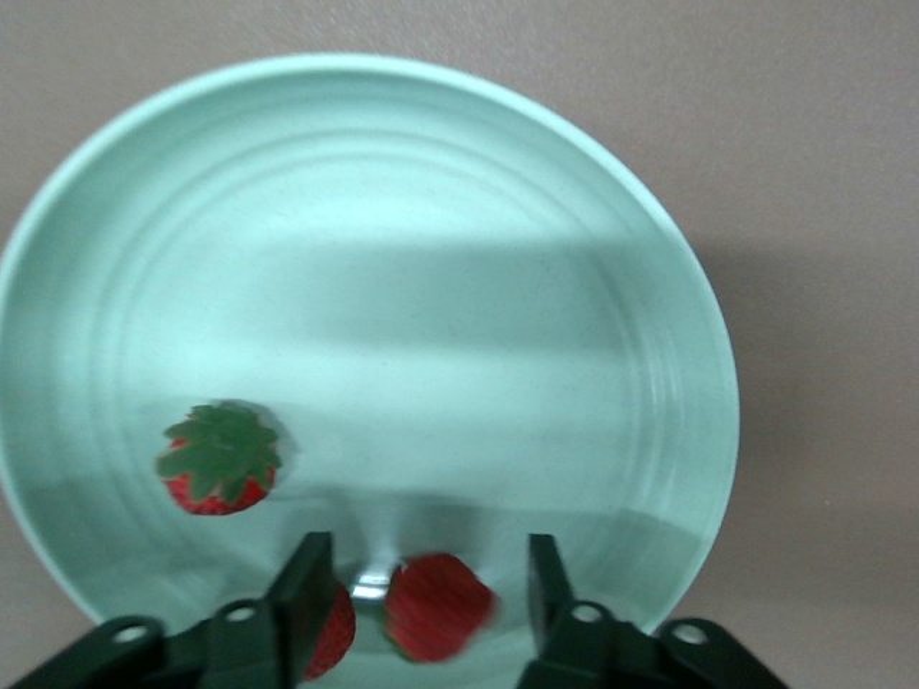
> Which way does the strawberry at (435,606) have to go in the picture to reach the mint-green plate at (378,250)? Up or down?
up
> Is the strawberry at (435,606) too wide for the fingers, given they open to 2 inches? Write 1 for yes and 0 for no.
0
